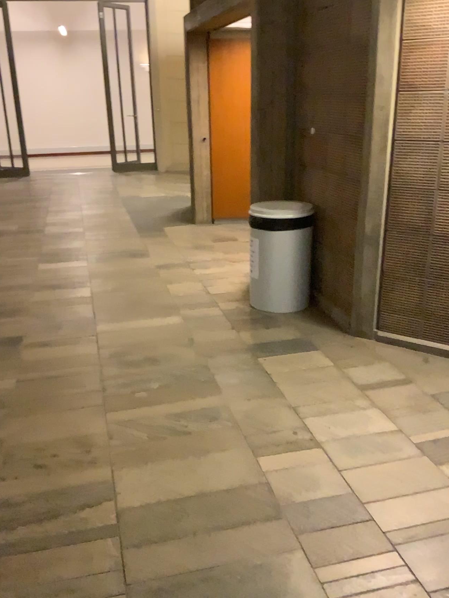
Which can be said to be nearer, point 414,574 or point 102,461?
point 414,574

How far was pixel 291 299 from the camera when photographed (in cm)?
397

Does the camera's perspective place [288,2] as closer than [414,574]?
No

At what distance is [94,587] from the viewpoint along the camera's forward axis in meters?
1.79

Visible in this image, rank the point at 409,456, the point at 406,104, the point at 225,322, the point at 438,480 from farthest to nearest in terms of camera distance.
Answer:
1. the point at 225,322
2. the point at 406,104
3. the point at 409,456
4. the point at 438,480

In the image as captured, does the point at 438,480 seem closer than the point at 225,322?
Yes

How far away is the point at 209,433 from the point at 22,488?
0.83 metres

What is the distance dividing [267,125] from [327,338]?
1624mm

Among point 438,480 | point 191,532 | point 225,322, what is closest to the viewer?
point 191,532

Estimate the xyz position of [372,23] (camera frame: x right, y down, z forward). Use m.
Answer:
(0.80, -1.48, 3.01)

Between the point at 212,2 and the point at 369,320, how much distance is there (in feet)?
10.6

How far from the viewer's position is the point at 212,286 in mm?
4506

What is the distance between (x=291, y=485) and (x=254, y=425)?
17.9 inches

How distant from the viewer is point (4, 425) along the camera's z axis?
2.66 m

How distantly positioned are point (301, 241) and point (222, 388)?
1.35m

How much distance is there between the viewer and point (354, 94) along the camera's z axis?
3315 mm

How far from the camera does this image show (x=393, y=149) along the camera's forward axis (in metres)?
3.11

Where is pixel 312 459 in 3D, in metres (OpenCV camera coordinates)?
(0.37, 0.68, 2.40)

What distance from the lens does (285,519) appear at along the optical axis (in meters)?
2.06

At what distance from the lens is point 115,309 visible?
160 inches

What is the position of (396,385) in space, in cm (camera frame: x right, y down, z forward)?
(90, 46, 298)

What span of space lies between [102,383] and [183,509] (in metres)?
1.12

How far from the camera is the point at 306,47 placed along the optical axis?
3.88m
